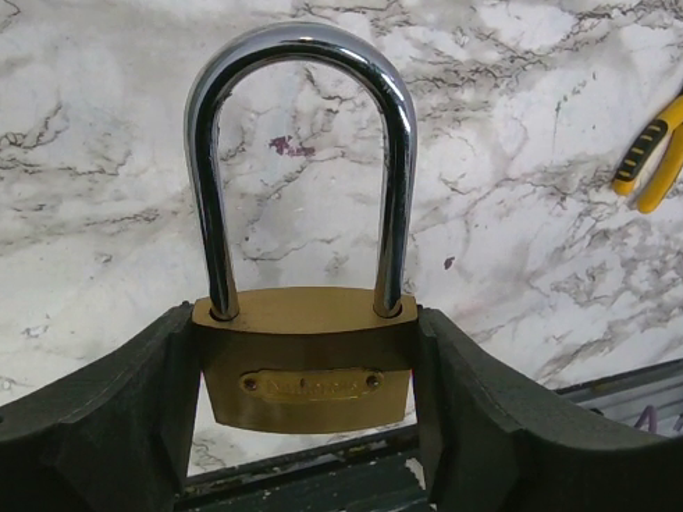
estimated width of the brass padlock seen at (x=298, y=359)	4.6 centimetres
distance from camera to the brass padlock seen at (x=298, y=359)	13.9 centimetres
